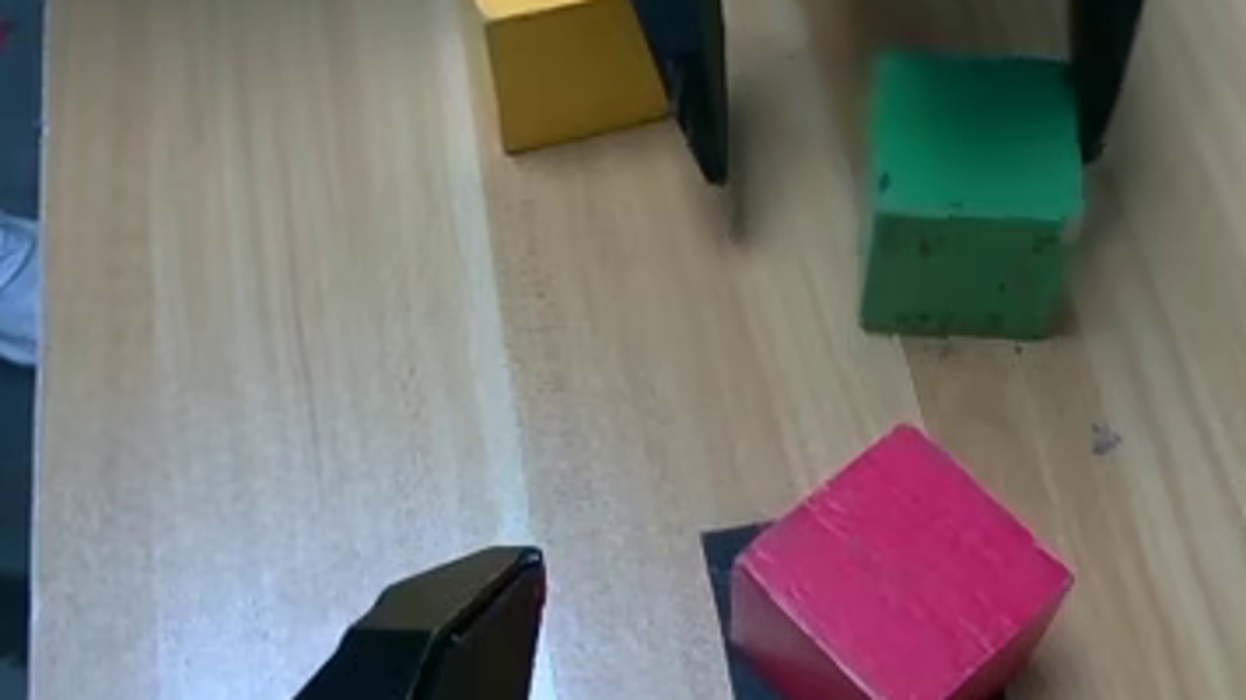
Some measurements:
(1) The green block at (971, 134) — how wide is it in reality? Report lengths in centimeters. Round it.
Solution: Around 4 centimeters across.
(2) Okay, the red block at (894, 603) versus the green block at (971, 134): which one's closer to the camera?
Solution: The red block is closer to the camera.
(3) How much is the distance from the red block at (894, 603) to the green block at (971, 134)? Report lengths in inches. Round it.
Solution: Somewhere around 4 inches.
